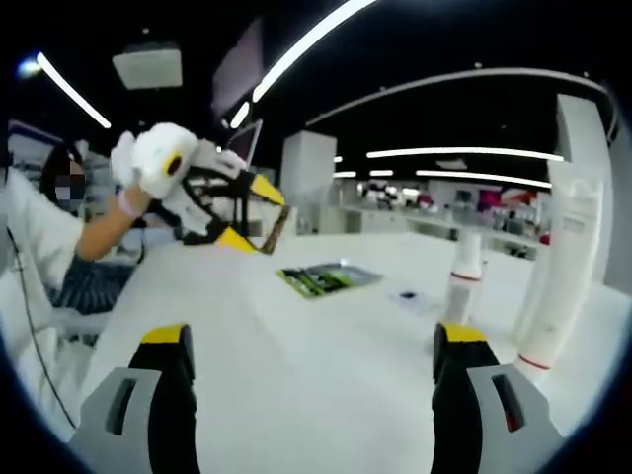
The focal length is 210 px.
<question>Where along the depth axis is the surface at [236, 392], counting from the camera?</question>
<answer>Approximately 0.111 m.</answer>
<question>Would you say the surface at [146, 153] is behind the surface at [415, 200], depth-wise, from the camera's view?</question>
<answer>no</answer>
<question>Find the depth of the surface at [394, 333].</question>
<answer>Maybe 0.199 m.</answer>
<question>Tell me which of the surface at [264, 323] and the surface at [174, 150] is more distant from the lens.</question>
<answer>That would be the surface at [264, 323].</answer>
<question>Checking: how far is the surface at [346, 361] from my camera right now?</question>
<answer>0.157 m, roughly.</answer>
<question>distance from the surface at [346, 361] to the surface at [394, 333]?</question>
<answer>It's about 0.073 m.</answer>
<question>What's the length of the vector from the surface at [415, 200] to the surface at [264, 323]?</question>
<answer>It comes to 5.145 m.</answer>
